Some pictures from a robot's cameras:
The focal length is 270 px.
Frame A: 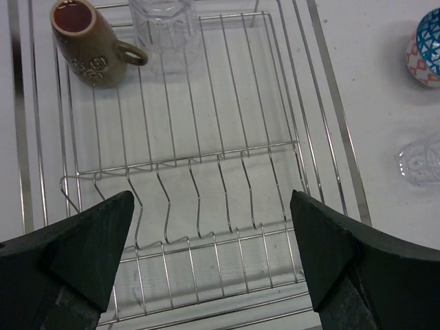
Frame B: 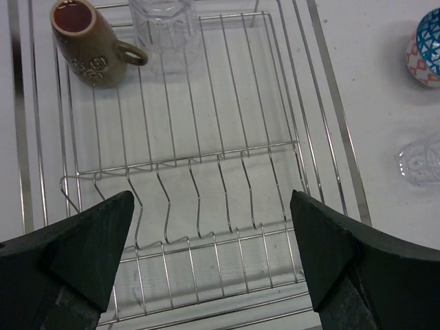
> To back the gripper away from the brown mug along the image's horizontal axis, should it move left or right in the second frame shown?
right
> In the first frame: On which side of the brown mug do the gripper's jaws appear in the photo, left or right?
right
